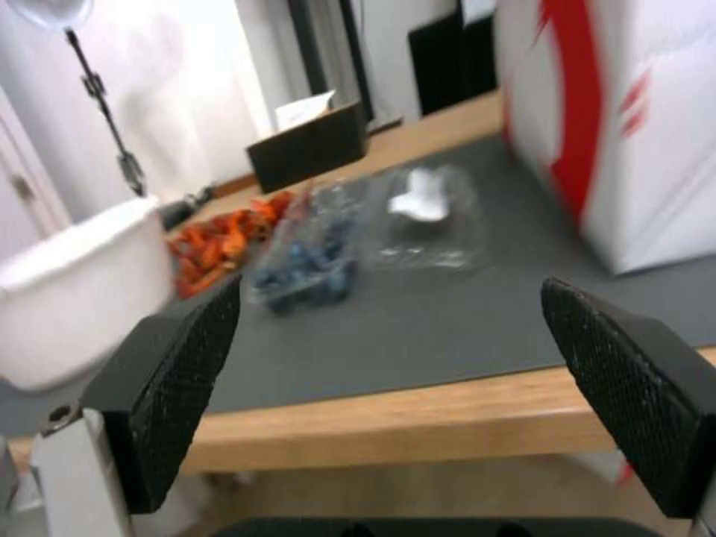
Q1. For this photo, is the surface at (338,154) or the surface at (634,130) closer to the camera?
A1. The surface at (634,130)

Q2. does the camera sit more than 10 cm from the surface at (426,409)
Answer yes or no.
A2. Yes

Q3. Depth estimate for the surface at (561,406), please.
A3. Approximately 18.1 cm

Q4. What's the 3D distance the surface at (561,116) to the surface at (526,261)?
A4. Approximately 8.2 cm

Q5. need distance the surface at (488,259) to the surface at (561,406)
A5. Approximately 12.9 cm

